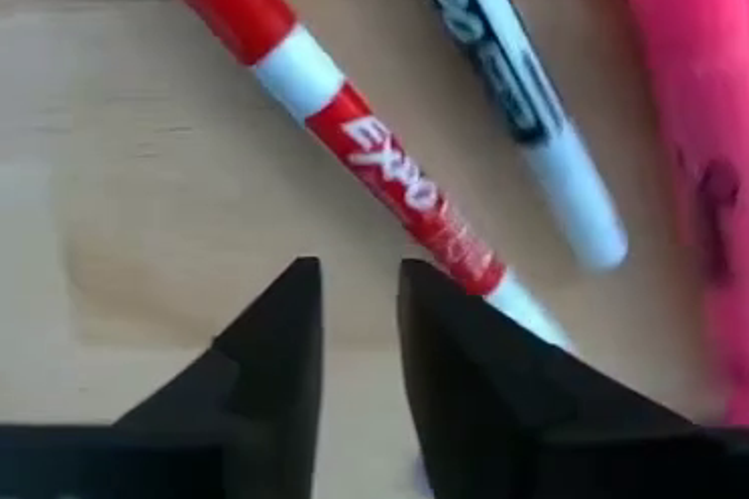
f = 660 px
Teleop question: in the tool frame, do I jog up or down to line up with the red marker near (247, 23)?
up
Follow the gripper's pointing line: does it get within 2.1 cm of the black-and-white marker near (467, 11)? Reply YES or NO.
NO.
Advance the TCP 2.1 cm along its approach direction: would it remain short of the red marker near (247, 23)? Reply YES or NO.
NO.
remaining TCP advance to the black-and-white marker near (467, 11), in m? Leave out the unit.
0.012
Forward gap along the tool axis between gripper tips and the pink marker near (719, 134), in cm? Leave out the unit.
0.8
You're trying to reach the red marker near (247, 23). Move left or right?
left
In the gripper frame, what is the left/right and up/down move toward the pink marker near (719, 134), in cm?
right 5.8, then up 2.6
